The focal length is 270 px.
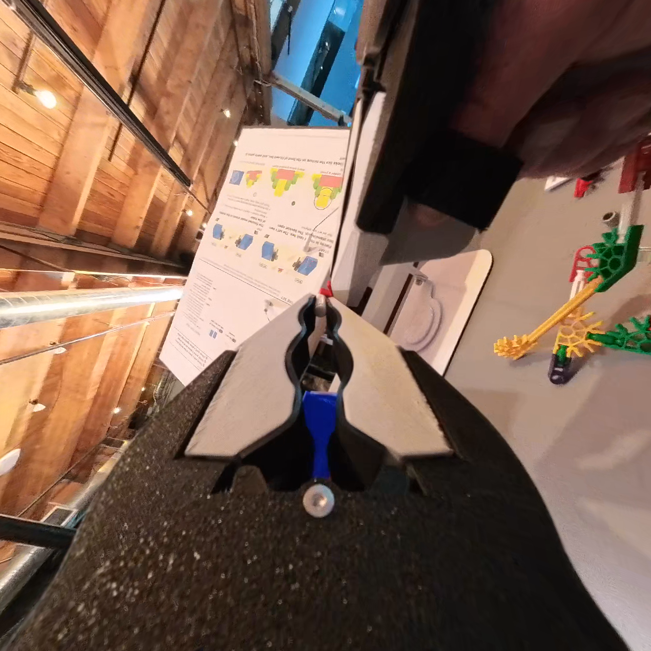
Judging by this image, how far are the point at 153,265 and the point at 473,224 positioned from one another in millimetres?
5351

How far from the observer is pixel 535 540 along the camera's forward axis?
0.161ft

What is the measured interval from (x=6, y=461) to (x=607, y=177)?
5.036 metres

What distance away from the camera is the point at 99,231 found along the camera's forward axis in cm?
370.3

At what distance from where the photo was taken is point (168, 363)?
490mm

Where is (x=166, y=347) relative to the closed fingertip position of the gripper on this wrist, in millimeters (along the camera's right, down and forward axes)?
(-291, 55, 348)

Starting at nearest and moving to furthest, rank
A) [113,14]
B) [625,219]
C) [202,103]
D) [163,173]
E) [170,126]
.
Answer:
1. [625,219]
2. [113,14]
3. [170,126]
4. [163,173]
5. [202,103]

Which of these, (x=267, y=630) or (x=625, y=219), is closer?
(x=267, y=630)

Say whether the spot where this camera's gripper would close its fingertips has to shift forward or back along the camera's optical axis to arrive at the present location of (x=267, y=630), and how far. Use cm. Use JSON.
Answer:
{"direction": "back", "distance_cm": 11.4}

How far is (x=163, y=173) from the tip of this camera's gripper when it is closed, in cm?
583.7

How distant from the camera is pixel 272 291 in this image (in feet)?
1.249

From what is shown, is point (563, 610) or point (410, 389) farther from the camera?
point (410, 389)

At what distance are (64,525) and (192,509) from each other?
646.6 centimetres

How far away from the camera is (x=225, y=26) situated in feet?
15.125

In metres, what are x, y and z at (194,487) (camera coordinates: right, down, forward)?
(-0.027, 0.034, 0.057)

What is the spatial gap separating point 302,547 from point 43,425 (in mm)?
6025

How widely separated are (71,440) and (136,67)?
17.667 feet

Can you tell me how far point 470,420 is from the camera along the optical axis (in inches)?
2.78

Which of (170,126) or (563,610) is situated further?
(170,126)

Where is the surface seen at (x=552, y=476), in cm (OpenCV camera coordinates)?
(15.8, 10.5, 18.9)

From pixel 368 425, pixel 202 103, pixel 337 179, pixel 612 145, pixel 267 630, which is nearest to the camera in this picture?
pixel 267 630

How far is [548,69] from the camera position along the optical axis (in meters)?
0.072

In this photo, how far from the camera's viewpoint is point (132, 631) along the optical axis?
0.123 feet

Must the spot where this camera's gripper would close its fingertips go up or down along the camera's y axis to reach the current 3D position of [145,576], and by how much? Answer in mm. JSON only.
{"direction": "down", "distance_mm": 54}

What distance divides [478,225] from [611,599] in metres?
0.211

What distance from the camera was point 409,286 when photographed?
505 mm

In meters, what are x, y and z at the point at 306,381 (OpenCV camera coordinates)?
(-0.195, 0.582, 2.833)
